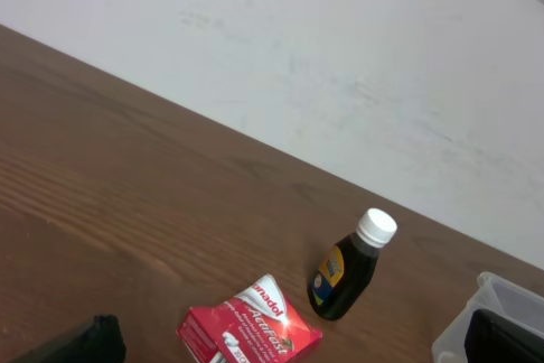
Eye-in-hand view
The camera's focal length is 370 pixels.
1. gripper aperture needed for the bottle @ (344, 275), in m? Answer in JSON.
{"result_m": 0.041}
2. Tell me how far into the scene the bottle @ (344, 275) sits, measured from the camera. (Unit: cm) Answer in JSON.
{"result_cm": 32.2}
